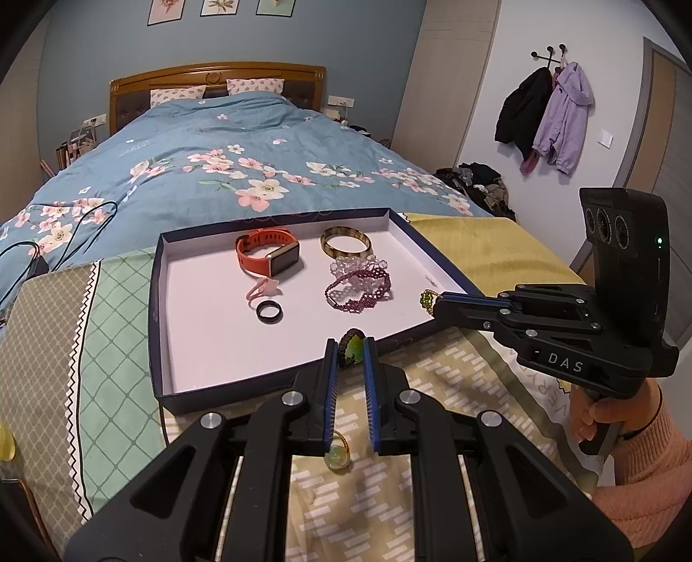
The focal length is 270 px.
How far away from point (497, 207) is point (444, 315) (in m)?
1.624

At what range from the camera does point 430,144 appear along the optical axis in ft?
6.705

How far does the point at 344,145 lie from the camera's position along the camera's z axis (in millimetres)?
1090

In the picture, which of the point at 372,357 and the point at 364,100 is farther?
the point at 364,100

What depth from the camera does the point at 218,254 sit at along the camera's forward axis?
263 mm

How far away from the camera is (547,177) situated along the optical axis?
121.2 centimetres

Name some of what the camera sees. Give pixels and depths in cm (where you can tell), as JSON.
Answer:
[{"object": "black ring", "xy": [269, 311]}, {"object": "orange watch", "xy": [268, 253]}, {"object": "pink ring", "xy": [262, 291]}, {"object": "pink sleeve", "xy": [640, 458]}, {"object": "purple bead bracelet", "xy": [359, 292]}, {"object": "green pendant", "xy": [351, 349], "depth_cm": 12.6}]

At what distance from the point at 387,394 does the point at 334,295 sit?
0.172m

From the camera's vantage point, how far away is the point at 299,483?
0.407ft

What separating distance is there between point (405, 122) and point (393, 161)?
5.348 ft

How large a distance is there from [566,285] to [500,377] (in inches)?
4.16

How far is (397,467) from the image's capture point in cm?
14.2

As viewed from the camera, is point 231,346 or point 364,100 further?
point 364,100

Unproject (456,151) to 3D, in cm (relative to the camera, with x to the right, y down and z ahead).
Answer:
(84.7, -100.9, 182.3)

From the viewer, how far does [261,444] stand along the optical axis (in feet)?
0.187

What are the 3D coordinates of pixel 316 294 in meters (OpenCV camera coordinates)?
(-0.031, 0.015, 0.250)

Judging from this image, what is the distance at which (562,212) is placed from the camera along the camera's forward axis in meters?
1.175

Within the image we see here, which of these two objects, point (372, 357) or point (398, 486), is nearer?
point (372, 357)
